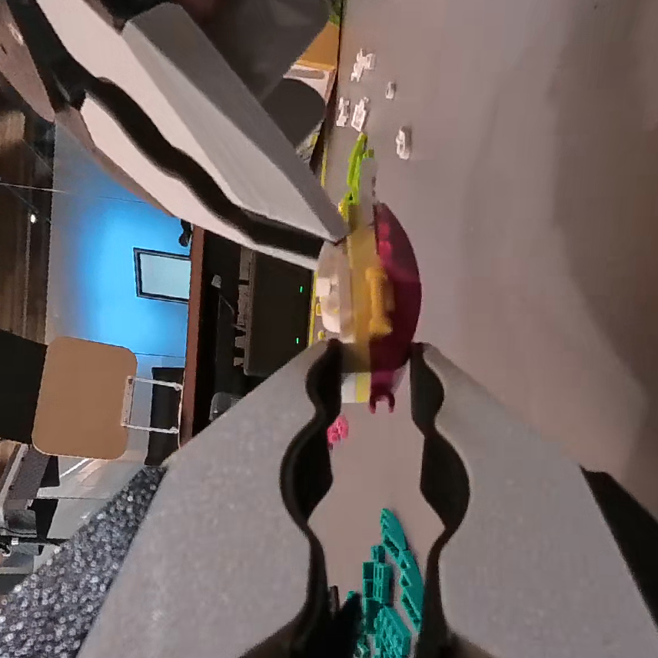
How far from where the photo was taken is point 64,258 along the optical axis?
13.145ft

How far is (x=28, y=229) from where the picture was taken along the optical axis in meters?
3.983

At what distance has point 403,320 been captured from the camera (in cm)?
14.2

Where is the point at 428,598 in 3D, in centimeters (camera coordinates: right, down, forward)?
(1.2, 3.3, 7.0)

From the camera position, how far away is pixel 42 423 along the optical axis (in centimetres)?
167.0

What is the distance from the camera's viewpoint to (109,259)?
405.4cm

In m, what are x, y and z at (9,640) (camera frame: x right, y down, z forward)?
(-0.035, 0.035, 0.067)

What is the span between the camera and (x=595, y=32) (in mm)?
147

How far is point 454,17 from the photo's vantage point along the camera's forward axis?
254 mm

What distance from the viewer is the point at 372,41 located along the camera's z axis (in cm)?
42.0

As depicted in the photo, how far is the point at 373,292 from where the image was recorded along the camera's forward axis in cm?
14.2

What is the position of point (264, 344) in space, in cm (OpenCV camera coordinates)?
(-6.1, 2.1, 62.2)
